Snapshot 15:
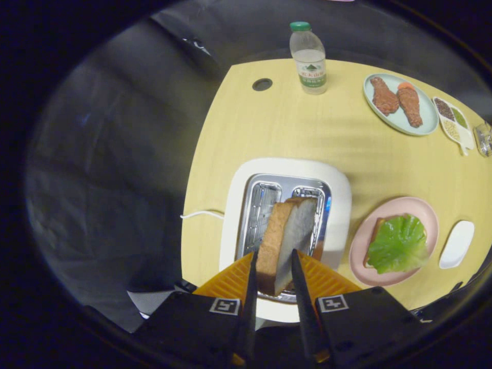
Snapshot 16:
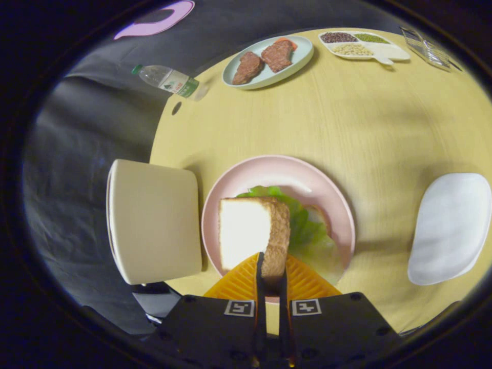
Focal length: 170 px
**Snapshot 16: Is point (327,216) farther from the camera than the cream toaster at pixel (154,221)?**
No.

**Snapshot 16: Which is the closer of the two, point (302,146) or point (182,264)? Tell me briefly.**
Point (302,146) is closer to the camera.

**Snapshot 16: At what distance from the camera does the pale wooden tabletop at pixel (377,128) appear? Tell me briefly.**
Approximately 149 millimetres.

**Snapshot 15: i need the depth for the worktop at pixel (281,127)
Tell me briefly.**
Looks like 358 millimetres.

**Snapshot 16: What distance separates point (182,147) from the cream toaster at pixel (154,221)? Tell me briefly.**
That's roughly 243 millimetres.

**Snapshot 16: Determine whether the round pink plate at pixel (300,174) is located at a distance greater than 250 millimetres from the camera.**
No.

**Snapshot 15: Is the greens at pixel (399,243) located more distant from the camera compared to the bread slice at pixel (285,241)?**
Yes.

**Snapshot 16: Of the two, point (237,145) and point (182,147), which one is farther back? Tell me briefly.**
Probably point (182,147).

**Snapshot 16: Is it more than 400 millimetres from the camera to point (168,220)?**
No.

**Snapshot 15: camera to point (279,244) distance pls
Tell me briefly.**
Somewhere near 104 millimetres.

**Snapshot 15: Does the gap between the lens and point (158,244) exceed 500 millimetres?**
Yes.

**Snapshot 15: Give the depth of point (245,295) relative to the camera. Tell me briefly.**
76 millimetres.

